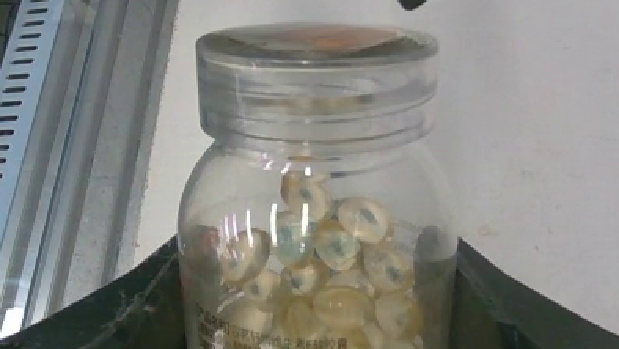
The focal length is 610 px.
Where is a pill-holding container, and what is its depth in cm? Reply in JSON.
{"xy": [318, 231], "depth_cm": 9.0}
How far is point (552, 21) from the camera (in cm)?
38.1
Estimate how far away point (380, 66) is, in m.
0.085
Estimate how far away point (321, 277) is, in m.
0.092
